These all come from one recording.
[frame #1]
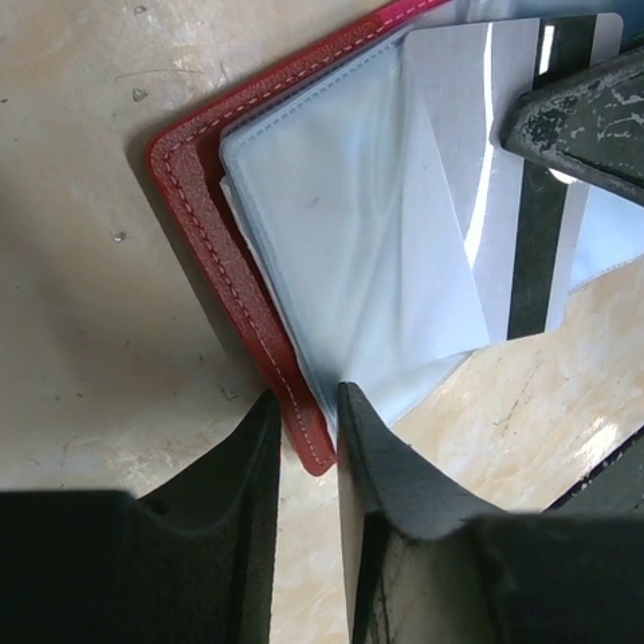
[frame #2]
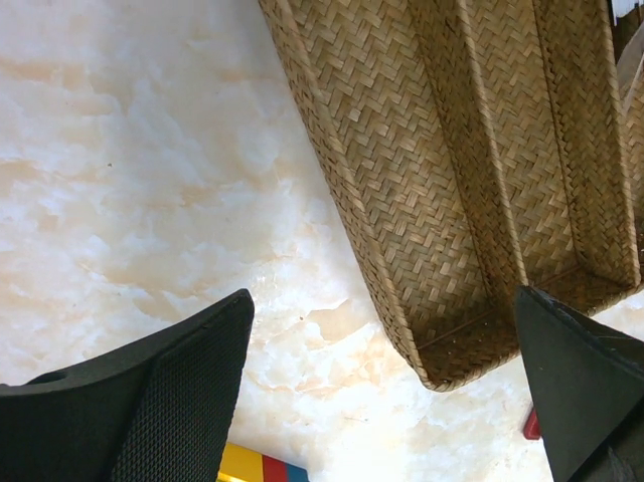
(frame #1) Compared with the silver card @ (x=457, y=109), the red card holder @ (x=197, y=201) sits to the left in the photo.
